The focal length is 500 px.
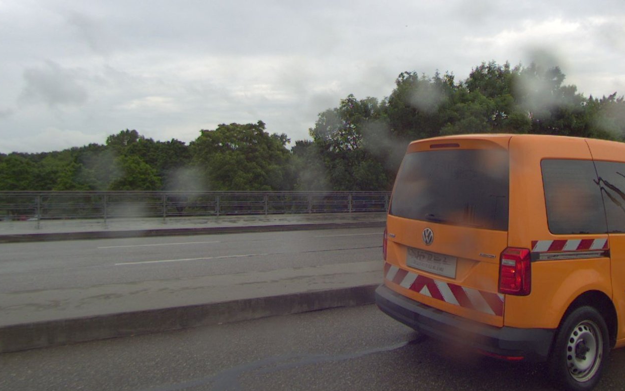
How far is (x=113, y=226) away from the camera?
626 inches

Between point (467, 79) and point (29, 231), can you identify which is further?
point (467, 79)

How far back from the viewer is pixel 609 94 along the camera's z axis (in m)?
66.5

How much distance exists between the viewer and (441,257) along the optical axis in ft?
9.34

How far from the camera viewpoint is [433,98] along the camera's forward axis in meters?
28.3

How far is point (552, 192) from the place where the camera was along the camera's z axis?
344cm

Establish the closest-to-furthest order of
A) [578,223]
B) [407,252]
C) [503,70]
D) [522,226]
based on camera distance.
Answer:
[407,252] < [522,226] < [578,223] < [503,70]

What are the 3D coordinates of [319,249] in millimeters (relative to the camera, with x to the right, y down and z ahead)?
(44, 298, 2873)

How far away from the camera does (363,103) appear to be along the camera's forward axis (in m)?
28.3

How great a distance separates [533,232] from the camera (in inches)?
118

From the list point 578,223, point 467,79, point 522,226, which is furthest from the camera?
point 467,79

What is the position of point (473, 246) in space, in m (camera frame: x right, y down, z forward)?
(0.97, 0.29, 2.97)

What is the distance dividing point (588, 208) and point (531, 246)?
60 centimetres

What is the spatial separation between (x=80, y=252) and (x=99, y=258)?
1.19 m

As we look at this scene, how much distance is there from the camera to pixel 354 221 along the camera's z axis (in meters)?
2.69

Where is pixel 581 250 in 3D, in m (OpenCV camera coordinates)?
(1.88, 0.37, 3.38)

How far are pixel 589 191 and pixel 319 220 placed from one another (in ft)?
6.73

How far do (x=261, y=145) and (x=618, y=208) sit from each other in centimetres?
6357

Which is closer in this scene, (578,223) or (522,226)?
(522,226)

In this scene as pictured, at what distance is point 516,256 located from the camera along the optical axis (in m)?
3.01

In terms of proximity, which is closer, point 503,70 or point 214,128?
point 503,70

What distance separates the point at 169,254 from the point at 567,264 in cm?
812

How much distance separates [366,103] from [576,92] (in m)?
14.7
